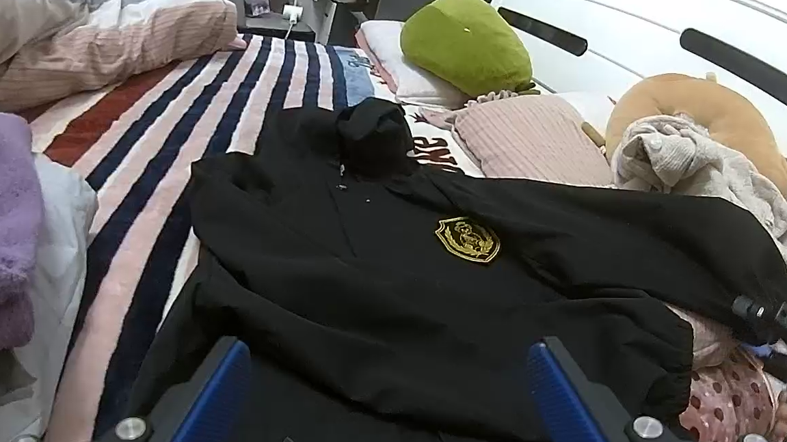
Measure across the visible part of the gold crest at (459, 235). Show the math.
Real size ~ 8.5 cm
Opposite edges: (438, 225), (497, 255)
Size in the image = sqrt((497 - 438)**2 + (255 - 225)**2) = 66 px
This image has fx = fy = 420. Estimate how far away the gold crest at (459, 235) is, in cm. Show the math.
Depth = focal length * real size / size in the image = 420 * 8.5 / 66 = 54.1 cm
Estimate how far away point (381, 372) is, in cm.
31.1
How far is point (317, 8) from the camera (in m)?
2.737
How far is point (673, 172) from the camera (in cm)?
46.5
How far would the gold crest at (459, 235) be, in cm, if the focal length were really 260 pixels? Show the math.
Depth = focal length * real size / size in the image = 260 * 8.5 / 66 = 33.5 cm
